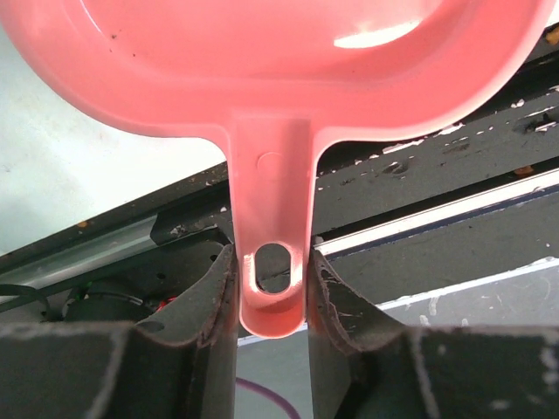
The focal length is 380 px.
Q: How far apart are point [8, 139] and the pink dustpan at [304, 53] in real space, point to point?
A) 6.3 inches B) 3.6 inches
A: A)
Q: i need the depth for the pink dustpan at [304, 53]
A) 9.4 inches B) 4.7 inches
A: B)
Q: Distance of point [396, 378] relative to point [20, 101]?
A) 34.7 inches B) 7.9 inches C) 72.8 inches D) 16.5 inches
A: B)
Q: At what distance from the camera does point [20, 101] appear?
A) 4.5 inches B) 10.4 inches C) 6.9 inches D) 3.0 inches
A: C)
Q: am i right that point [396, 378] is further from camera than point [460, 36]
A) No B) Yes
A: A)
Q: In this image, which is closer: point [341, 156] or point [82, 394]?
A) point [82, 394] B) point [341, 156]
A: A)
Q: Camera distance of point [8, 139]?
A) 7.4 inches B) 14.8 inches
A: A)
